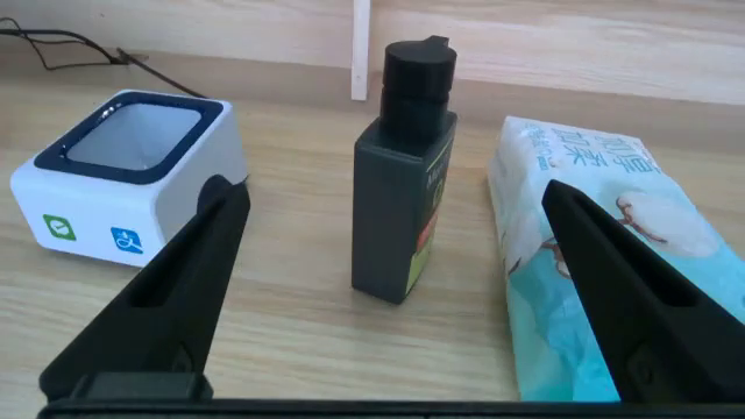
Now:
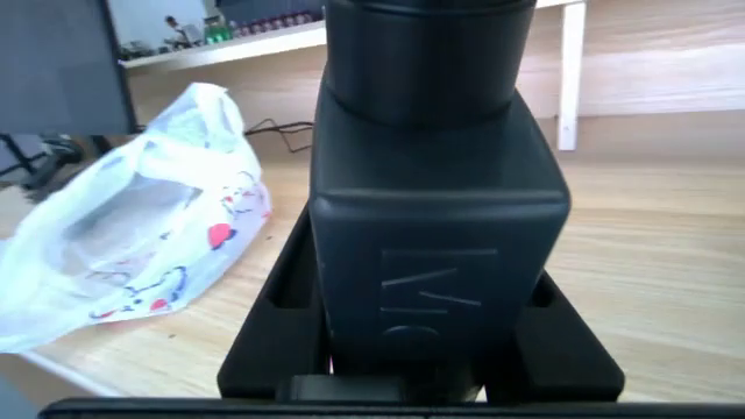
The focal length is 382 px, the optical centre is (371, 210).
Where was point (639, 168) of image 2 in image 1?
hidden
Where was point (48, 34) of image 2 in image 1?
out of view
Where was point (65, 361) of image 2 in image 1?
out of view
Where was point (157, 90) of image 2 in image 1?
out of view
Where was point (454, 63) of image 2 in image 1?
on the gripper
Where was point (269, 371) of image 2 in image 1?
on the gripper
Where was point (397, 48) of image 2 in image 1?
on the gripper
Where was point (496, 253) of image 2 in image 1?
on the gripper
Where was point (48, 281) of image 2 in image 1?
out of view
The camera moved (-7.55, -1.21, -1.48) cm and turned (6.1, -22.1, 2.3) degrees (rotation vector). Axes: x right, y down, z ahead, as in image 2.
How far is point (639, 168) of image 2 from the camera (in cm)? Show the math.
In image 1: hidden, so can't triangulate
Depth by eye: about 37.6 cm
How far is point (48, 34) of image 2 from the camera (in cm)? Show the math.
In image 1: out of view, so can't triangulate
Depth by eye: about 59.6 cm
